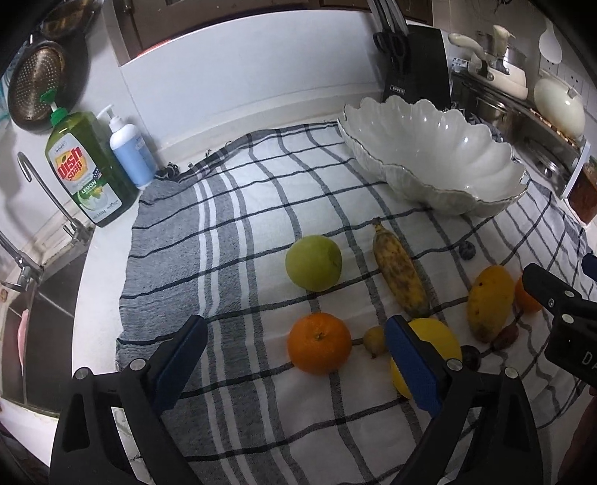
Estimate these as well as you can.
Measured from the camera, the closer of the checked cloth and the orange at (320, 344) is the orange.
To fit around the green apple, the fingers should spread 4.7 cm.
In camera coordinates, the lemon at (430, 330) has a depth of 13.0 cm.
